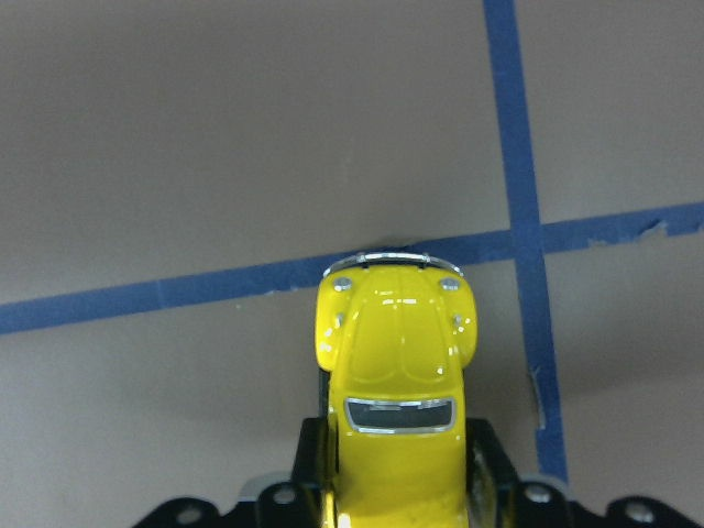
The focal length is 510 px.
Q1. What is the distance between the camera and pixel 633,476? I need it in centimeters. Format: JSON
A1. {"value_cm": 17.9}

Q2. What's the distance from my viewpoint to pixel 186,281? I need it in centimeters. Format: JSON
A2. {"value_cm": 16.8}

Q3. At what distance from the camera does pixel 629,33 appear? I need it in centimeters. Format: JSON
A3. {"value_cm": 16.3}

